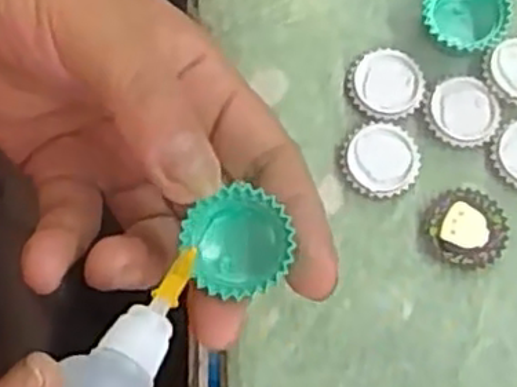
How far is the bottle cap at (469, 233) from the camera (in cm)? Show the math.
Endpoints: (421, 228), (508, 228)
Physical size: about 3.1 cm
Size in pixels = 508 - 421 = 87 px
Focal length: about 860 px
Depth = focal length * physical size / size in pixels = 860 * 3.1 / 87 = 30.6 cm
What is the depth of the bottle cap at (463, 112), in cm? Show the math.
Endpoints: (424, 112), (501, 112)
Physical size: about 2.8 cm
Size in pixels = 501 - 424 = 77 px
Depth = focal length * physical size / size in pixels = 860 * 2.8 / 77 = 31.3 cm
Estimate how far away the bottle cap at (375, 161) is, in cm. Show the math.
Endpoints: (338, 161), (420, 160)
Physical size: about 3.0 cm
Size in pixels = sqrt((420 - 338)^2 + (161 - 160)^2) = 82 px
Depth = focal length * physical size / size in pixels = 860 * 3.0 / 82 = 31.5 cm
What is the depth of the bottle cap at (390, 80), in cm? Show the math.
Endpoints: (345, 83), (425, 83)
Physical size: about 3.0 cm
Size in pixels = 425 - 345 = 80 px
Depth = focal length * physical size / size in pixels = 860 * 3.0 / 80 = 32.2 cm
